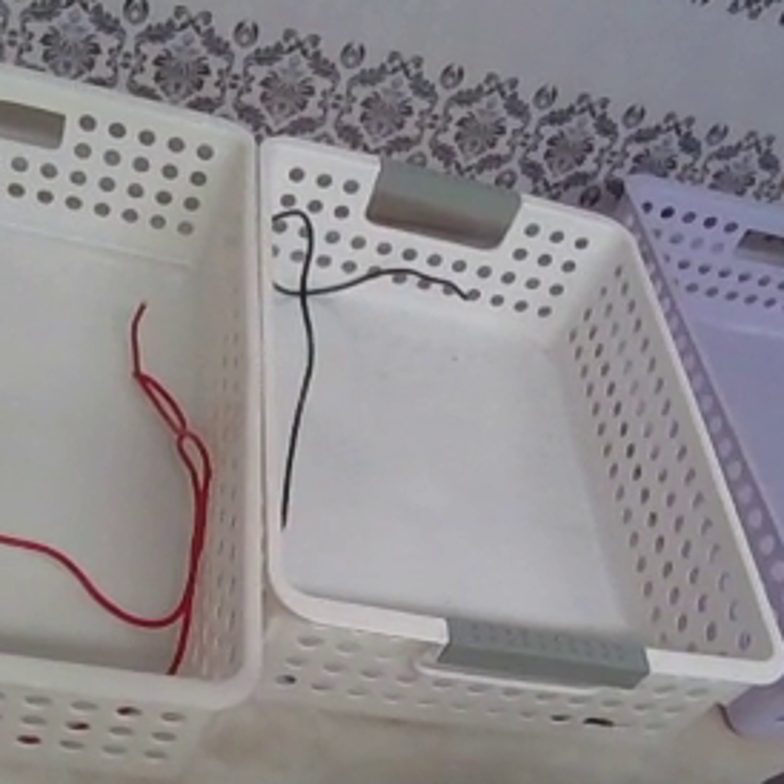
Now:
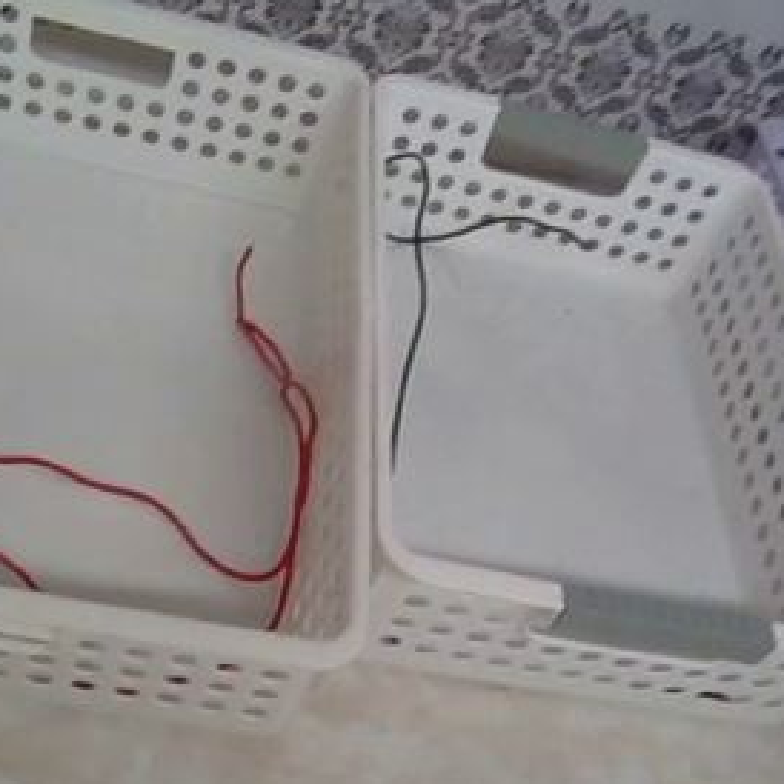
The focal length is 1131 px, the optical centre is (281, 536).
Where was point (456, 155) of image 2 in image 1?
[341, 212]
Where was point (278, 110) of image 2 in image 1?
[169, 170]
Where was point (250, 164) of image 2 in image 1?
[143, 222]
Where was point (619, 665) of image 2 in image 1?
[506, 695]
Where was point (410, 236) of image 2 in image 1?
[297, 288]
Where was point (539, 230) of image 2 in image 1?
[423, 281]
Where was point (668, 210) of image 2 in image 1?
[543, 261]
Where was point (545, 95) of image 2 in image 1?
[425, 154]
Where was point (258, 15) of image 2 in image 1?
[148, 80]
